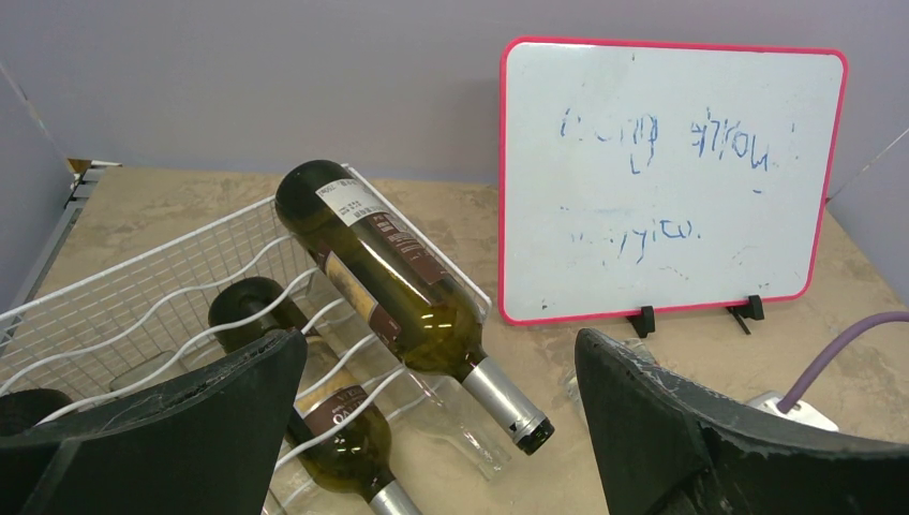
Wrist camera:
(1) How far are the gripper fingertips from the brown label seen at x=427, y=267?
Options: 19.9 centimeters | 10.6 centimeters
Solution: 19.9 centimeters
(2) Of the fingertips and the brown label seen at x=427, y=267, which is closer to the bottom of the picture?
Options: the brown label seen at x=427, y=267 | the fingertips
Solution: the fingertips
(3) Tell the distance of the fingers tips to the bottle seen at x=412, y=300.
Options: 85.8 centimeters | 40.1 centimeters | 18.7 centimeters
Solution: 18.7 centimeters
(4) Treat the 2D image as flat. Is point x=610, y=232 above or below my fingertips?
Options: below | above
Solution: above
